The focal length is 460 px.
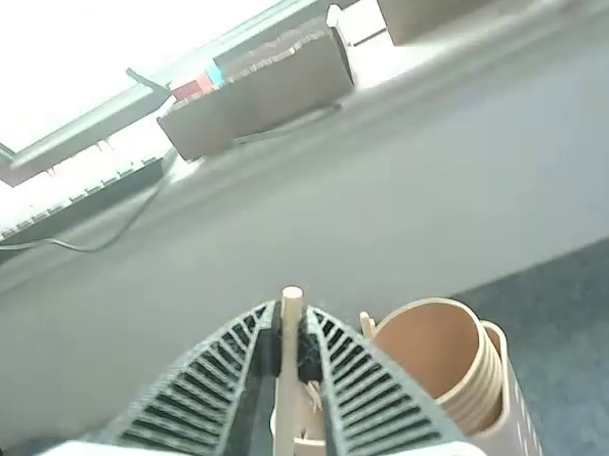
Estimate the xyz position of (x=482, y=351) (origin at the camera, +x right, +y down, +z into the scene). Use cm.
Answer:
(8.9, 6.1, 22.8)

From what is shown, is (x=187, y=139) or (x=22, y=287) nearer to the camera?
(x=187, y=139)

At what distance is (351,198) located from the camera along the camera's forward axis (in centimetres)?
48.4

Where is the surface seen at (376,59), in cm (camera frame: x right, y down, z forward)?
(6.9, -16.2, 44.3)

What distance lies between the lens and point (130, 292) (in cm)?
56.7

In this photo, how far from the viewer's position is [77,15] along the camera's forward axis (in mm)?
715

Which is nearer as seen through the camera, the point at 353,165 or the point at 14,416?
the point at 353,165

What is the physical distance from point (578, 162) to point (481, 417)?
1.084 feet

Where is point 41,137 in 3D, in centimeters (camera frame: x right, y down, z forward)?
(-48.1, -16.6, 86.3)

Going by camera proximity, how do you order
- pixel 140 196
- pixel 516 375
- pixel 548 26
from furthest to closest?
1. pixel 140 196
2. pixel 516 375
3. pixel 548 26

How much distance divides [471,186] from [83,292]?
466 mm

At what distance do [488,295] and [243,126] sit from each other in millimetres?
327

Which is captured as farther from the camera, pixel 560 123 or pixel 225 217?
pixel 225 217

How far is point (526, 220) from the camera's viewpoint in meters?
0.487

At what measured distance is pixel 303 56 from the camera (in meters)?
0.378

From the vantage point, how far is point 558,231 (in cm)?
49.2

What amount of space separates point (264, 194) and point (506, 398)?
0.317 metres

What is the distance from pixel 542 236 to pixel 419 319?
0.288m

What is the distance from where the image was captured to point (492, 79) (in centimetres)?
40.7

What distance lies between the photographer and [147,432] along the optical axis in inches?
3.23

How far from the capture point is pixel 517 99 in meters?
0.418

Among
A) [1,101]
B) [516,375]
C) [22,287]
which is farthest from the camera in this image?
[1,101]

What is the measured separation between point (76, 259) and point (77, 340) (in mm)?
136
